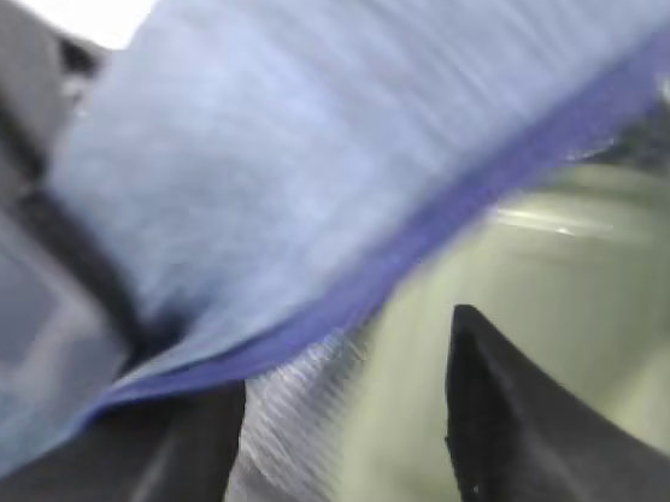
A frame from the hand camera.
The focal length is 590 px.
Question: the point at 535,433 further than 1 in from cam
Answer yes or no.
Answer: yes

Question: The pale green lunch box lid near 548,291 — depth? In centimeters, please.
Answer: 25.5

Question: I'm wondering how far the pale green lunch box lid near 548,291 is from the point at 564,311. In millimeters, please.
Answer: 11

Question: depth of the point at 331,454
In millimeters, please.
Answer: 291

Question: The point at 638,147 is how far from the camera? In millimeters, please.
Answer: 250

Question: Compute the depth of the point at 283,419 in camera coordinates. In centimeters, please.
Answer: 31.3

